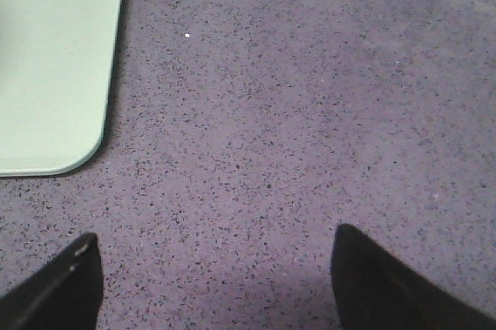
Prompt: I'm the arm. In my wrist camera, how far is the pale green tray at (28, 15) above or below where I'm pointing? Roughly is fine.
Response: 42 millimeters up

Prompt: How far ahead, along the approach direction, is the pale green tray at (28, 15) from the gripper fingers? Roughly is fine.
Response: 319 millimeters

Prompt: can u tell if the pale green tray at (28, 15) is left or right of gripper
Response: left

